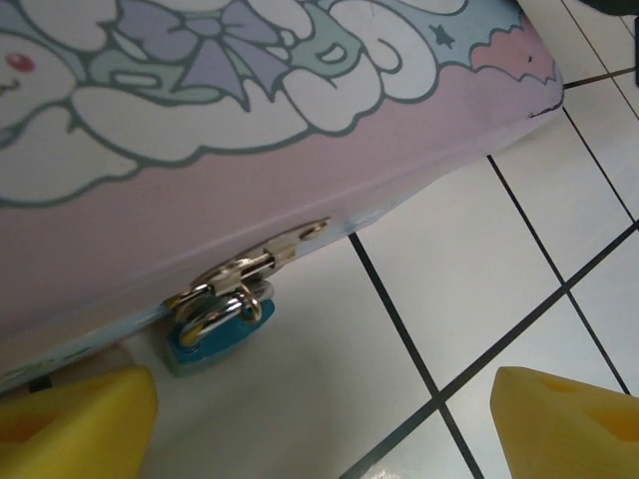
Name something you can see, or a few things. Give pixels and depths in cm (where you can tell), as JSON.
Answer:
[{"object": "tin box", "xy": [300, 170]}, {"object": "padlock", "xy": [216, 324], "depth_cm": 9.5}]

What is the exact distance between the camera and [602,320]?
193 millimetres

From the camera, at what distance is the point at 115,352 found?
0.099 meters

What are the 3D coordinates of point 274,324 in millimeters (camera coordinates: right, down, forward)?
(-13, 25, 119)

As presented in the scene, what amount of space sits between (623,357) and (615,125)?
7.07 inches

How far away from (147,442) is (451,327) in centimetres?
10.8

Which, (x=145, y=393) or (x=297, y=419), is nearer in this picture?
(x=145, y=393)

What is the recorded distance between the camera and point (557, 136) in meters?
0.238

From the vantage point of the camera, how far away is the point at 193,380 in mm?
104

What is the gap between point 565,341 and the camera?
0.575ft

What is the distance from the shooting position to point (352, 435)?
118 millimetres

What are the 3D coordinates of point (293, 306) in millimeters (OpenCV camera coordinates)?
(-8, 20, 124)

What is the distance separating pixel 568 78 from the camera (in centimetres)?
27.3

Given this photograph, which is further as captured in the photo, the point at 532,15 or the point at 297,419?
the point at 532,15

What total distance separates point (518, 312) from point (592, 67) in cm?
24.3

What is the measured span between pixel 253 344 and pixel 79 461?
0.173 ft

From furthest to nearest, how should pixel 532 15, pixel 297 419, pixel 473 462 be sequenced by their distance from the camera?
pixel 532 15 → pixel 473 462 → pixel 297 419

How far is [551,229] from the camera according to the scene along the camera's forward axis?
0.658ft
